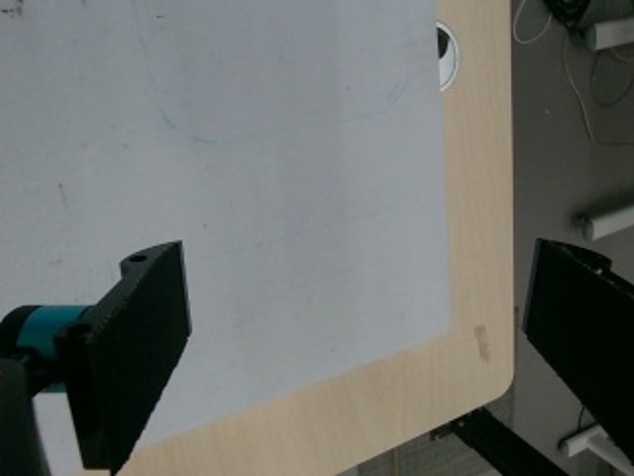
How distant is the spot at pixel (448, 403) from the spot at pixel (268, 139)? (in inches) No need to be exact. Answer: 13
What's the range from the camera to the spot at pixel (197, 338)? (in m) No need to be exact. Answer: 0.29
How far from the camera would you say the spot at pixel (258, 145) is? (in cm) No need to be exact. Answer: 28
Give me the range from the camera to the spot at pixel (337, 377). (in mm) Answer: 371
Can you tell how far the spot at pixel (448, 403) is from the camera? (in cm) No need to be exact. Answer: 43
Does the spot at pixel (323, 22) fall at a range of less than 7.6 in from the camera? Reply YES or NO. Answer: NO
